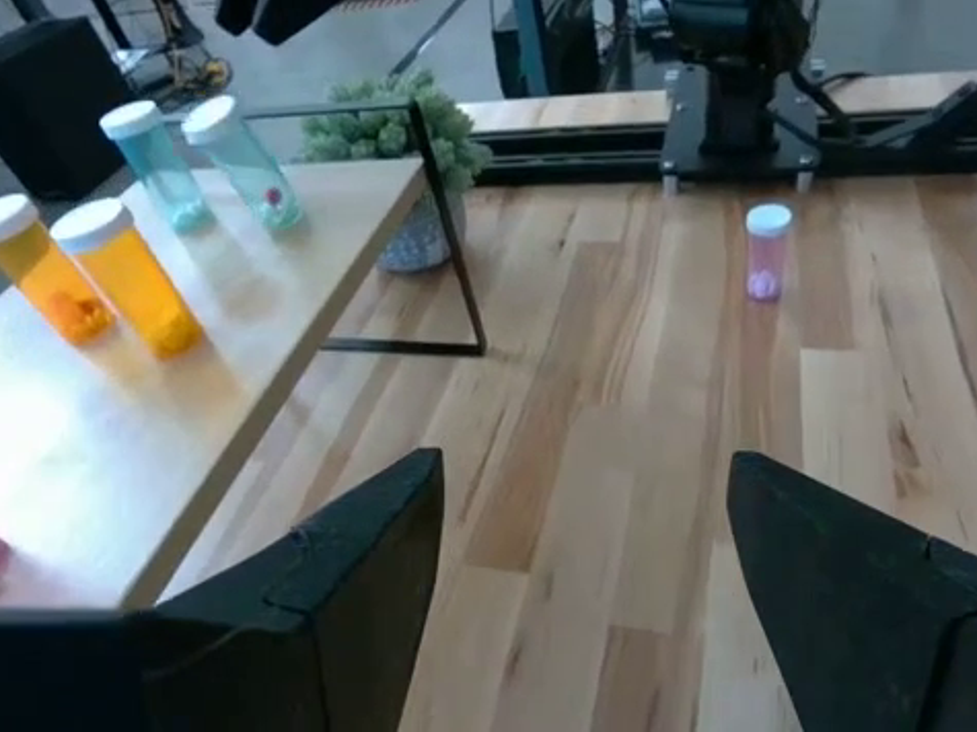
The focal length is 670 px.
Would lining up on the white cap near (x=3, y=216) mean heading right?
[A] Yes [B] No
B
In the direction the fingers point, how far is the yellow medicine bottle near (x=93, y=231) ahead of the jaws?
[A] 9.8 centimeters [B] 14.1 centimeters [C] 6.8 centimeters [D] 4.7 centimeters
B
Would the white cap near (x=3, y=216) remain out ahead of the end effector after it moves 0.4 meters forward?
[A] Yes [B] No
B
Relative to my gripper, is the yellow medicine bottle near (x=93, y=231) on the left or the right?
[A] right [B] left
B
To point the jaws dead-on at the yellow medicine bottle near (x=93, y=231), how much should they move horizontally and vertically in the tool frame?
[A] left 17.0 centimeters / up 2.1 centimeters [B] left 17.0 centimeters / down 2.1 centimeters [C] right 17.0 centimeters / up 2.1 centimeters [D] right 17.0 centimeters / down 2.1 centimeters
A
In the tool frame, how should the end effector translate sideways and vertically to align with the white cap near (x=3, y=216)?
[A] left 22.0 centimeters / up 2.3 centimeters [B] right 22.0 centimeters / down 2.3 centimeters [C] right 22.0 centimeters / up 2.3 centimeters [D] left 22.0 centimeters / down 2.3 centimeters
A
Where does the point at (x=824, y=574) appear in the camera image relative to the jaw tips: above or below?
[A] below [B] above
A
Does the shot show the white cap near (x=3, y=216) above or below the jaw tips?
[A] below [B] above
B
